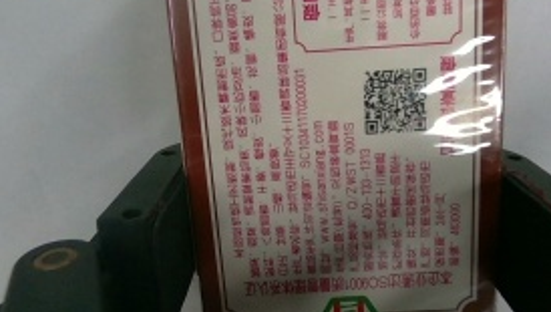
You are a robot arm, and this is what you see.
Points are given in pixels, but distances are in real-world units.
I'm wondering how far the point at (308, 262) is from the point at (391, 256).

Approx. 1.6 cm

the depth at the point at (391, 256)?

Approx. 8.5 cm

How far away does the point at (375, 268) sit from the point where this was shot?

Approx. 8.5 cm

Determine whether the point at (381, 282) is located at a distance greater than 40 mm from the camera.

Yep

